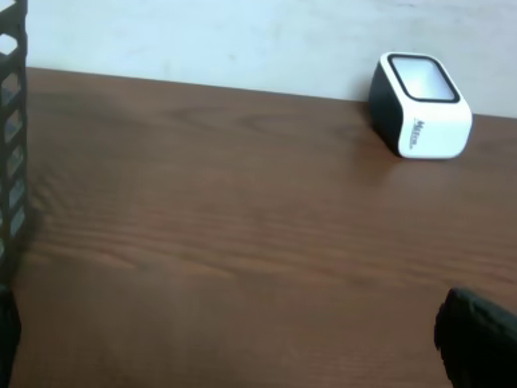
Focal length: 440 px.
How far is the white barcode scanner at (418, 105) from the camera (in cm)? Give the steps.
Real size ≈ 11.7 cm
Endpoints: (368, 103), (470, 109)
Apparent size = √((470 - 368)² + (109 - 103)²) = 102 px
Depth = focal length · real size / apparent size = 440 · 11.7 / 102 = 50.5 cm
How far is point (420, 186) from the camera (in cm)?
45.9
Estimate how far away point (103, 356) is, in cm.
26.1
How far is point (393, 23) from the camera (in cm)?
57.3
